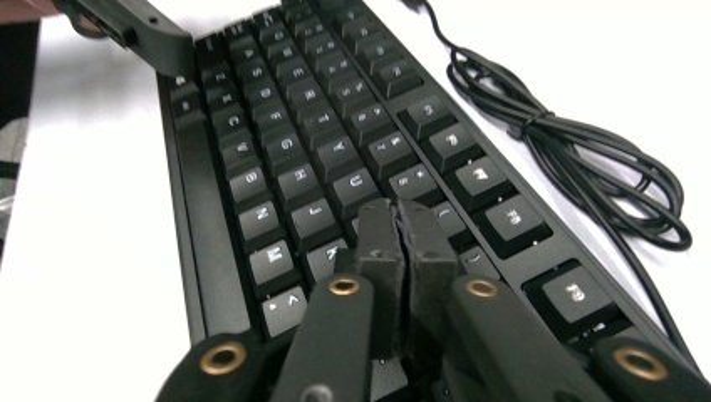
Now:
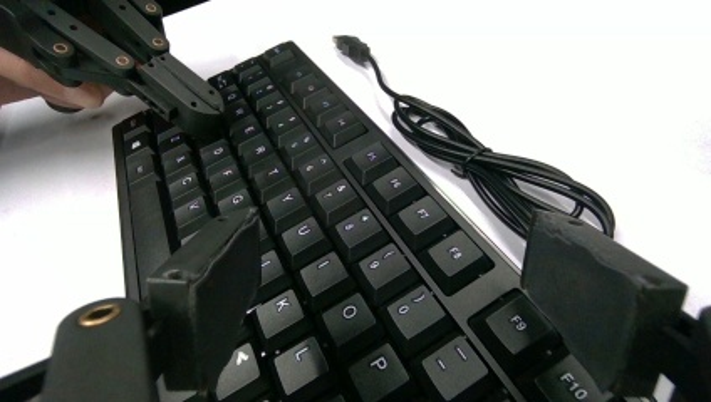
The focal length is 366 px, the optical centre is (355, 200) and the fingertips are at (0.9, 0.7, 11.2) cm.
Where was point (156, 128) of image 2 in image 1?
[201, 64]
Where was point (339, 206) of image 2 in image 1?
[393, 160]
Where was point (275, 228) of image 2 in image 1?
[326, 176]
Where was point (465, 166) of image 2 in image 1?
[524, 129]
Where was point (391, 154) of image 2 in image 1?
[448, 110]
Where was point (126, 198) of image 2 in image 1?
[172, 134]
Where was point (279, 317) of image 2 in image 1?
[329, 264]
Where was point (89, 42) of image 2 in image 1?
out of view
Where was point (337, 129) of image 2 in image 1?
[392, 79]
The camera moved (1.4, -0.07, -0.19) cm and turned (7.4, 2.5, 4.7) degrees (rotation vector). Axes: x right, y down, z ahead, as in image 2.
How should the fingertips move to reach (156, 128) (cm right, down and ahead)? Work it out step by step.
Match in image 1: (201, 64)
Lens distortion: small
Corrected for the turn = (201, 64) rotated by (-7.4, -2.5, -4.7) degrees = (179, 127)
Disparity in x = 179 - 156 = 23 px
Pixels from centre = 179 - 355 = -176 px
Depth = (focal length * move right - pixels from centre * move ahead) / disparity = (366 * 1.4 - (-176) * (-0.19)) / 23 = (512.4 - 33.44) / 23 = 478.96 / 23 = 20.8 cm
Right of the camera = (x - centre x) * depth / focal length = (156 - 355) * 20.8 / 366 = -11.3 cm
Down from the camera = (y - centre y) * depth / focal length = (128 - 200) * 20.8 / 366 = -4.1 cm
Offset = (right, down, depth) - fingertips = (-11.3, -4.1, 20.8) - (0.9, 0.7, 11.2) = (-12.2, -4.8, 9.6) cm
Is that point where the fingertips would close? no
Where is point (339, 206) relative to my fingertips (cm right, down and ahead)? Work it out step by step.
Match in image 1: (393, 160)
Lens distortion: small
Corrected for the turn = (393, 160) rotated by (-7.4, -2.5, -4.7) degrees = (375, 205)
Disparity in x = 375 - 339 = 36 px
Pixels from centre = 375 - 355 = 20 px
Depth = (focal length * move right - pixels from centre * move ahead) / disparity = (366 * 1.4 - 20 * (-0.19)) / 36 = (512.4 - (-3.8)) / 36 = 516.2 / 36 = 14.3 cm
Right of the camera = (x - centre x) * depth / focal length = (339 - 355) * 14.3 / 366 = -0.6 cm
Down from the camera = (y - centre y) * depth / focal length = (206 - 200) * 14.3 / 366 = 0.2 cm
Offset = (right, down, depth) - fingertips = (-0.6, 0.2, 14.3) - (0.9, 0.7, 11.2) = (-1.5, -0.5, 3.1) cm
Is that point where the fingertips would close? no
